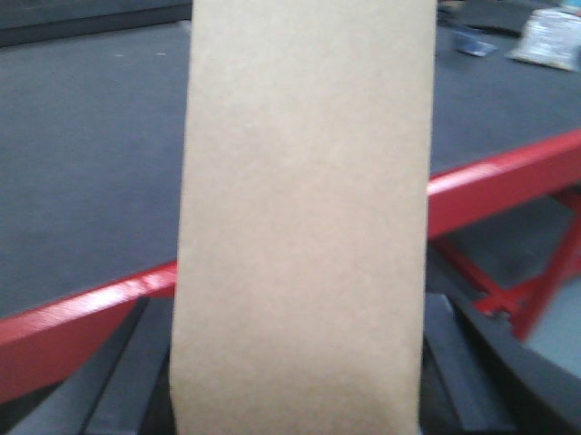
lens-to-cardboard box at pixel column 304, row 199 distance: 8 centimetres
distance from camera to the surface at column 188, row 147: 8 centimetres
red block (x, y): red block not found
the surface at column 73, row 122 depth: 75 centimetres
